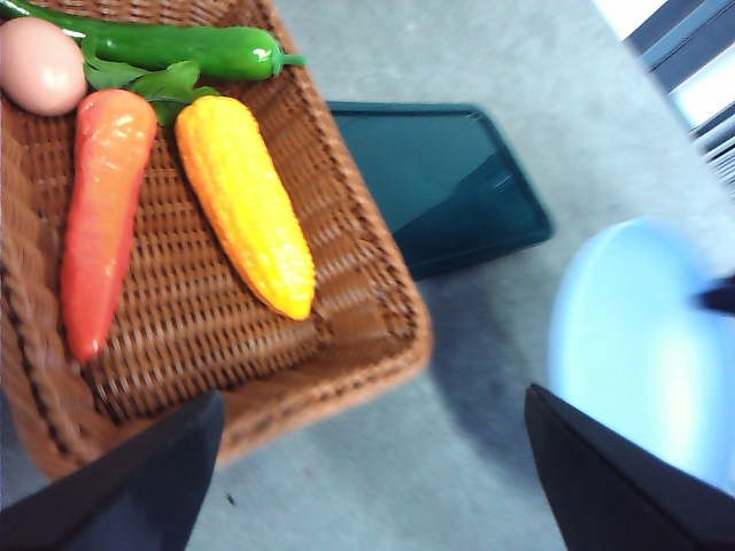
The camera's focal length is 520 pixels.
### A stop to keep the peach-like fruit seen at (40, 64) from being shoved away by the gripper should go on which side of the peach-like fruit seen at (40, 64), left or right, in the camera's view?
Left.

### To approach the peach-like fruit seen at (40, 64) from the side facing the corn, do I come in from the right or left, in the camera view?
Right.

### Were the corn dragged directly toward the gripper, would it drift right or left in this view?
Right.

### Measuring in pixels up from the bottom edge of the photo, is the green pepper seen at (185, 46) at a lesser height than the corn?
No.

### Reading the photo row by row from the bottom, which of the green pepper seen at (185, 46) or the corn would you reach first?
The corn.

